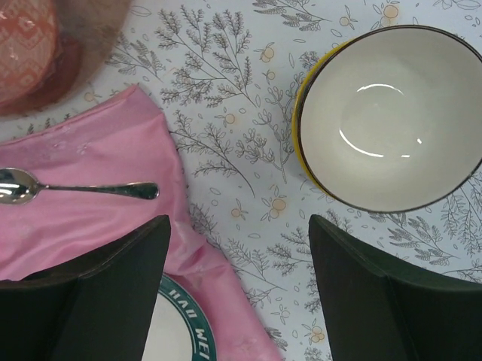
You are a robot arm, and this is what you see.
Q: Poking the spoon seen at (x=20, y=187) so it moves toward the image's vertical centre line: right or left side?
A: Left
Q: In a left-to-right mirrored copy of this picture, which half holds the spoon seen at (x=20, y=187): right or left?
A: Right
